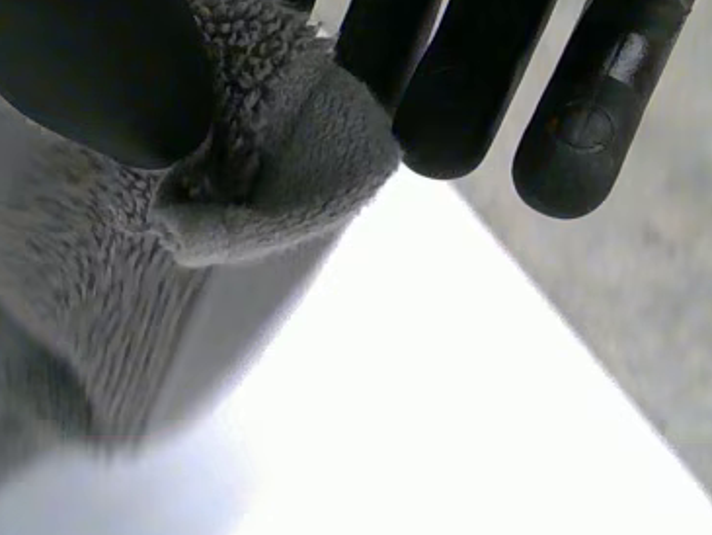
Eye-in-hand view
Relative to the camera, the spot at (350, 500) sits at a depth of 38.3 cm.
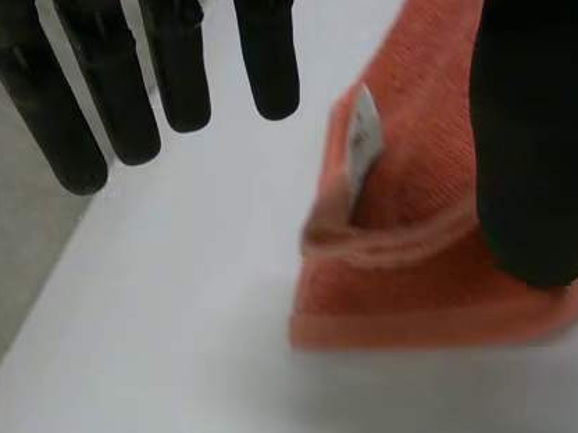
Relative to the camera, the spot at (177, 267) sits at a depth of 37.5 cm.
